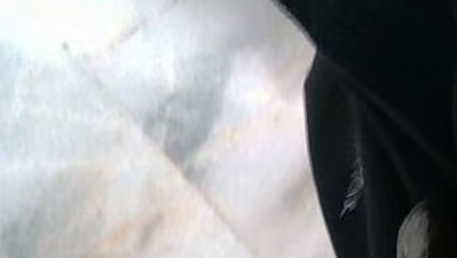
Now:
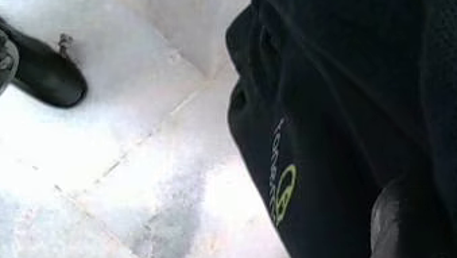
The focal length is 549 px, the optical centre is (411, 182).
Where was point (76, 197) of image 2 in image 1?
[85, 62]
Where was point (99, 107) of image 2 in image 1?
out of view
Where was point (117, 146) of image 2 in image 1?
[137, 9]
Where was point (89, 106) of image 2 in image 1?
out of view
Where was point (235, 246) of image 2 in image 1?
[255, 143]
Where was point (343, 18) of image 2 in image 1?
on the gripper
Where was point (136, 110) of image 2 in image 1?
out of view
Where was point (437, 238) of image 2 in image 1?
on the gripper
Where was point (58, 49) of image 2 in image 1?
out of view
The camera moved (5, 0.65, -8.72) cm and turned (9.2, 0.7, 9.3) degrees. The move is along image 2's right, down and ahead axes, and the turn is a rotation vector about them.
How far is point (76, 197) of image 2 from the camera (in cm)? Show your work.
Same point in image 1: (85, 62)
Lens distortion: small
Corrected for the turn = (85, 62) rotated by (-9.2, -0.7, -9.3) degrees = (73, 205)
Disparity in y = 205 − 197 = 8 px, too small to triangulate
Estimated depth ≈ 79.4 cm
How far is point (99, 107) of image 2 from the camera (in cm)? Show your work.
Same point in image 1: out of view, so can't triangulate
Estimated depth ≈ 78.7 cm
